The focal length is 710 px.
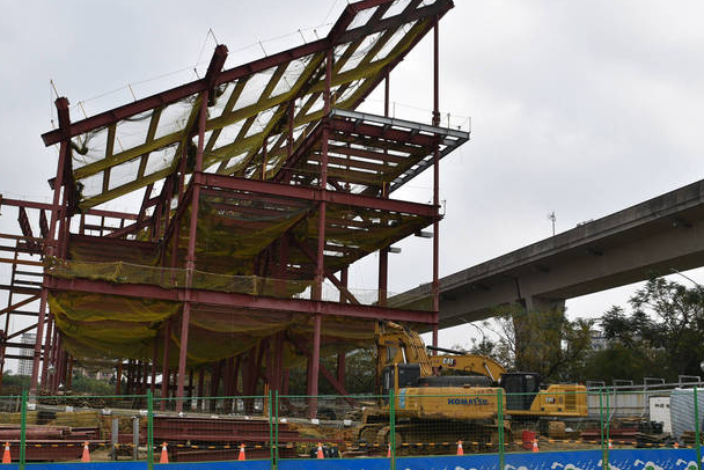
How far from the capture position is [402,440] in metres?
21.1

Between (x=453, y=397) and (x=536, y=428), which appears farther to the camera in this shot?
(x=536, y=428)

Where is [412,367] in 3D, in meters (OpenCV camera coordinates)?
(1.88, 4.13, 22.10)

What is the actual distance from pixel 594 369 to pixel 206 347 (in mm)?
25382

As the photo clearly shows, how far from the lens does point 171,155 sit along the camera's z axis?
34.3 m

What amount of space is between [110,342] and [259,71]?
1681 cm

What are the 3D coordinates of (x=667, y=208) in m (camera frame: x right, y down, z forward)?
(14.73, -1.20, 34.11)

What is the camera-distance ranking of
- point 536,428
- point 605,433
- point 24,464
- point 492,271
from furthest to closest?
point 492,271
point 536,428
point 605,433
point 24,464

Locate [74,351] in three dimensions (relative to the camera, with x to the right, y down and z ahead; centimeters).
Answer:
(-1619, 679, 4057)

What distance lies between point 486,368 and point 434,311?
9.76 meters

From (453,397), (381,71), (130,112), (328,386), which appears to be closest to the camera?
(453,397)

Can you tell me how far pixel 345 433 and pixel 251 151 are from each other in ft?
59.7

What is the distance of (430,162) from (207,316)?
1316 cm

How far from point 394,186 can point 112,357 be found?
2166 centimetres

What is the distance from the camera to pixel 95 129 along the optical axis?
29.1 meters

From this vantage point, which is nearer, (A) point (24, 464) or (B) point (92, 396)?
(A) point (24, 464)

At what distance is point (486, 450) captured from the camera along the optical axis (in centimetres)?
2103

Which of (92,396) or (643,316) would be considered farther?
(643,316)

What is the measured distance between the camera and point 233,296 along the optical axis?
29903 millimetres

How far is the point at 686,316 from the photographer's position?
4081 cm

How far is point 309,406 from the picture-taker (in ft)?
93.3

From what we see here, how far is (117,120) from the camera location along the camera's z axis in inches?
1151

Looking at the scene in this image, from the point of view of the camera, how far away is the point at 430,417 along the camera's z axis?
66.7 ft
